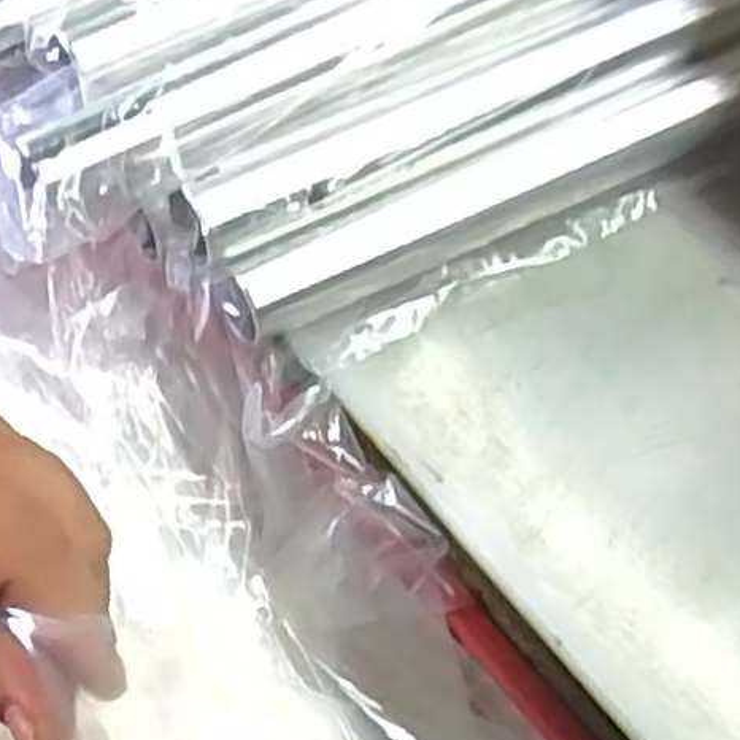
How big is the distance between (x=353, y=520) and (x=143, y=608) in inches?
3.09

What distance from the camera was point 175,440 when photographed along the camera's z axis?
0.36m

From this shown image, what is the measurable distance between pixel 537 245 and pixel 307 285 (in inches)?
3.54

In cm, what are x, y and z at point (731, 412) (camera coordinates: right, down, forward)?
(12.0, 1.8, 39.7)

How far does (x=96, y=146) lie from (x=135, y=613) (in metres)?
0.15

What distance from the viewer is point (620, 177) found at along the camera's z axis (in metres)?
0.43

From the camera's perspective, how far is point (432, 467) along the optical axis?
1.195 ft

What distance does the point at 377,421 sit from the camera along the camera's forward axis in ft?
1.22

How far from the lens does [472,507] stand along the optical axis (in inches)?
14.19

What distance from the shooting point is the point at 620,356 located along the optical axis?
398 mm

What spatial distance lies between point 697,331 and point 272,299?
0.497ft

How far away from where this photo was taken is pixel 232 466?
0.37 metres

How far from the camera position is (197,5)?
1.252 ft

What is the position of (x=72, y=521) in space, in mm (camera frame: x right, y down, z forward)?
(-62, 31, 216)

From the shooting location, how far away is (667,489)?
0.38 m

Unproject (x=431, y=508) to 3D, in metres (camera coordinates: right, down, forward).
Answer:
(0.019, 0.047, 0.361)
